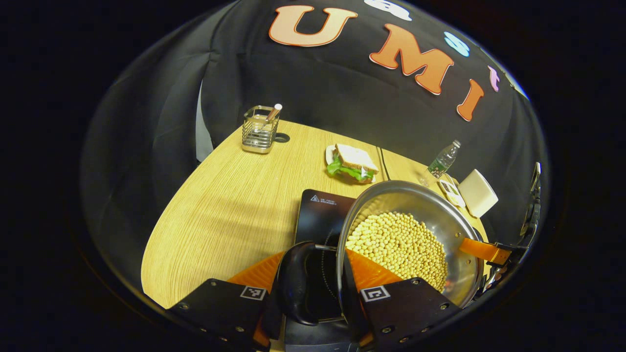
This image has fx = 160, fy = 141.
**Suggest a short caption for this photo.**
Gripper handling a pan at a wooden table

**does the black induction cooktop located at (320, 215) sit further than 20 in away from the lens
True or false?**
false

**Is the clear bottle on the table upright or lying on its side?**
The clear bottle looks upright, though it appears tilted by the wide-angle view.

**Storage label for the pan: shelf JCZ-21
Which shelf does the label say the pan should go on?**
The label says the pan should go on shelf JCZ-21.

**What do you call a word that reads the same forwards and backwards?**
A palindrome

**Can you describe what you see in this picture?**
A gripper is holding a pan of yellowish beans or kernels by its black handle over a wooden table, with a sandwich, a wire basket and a bottle nearby and large letters on a dark backdrop.

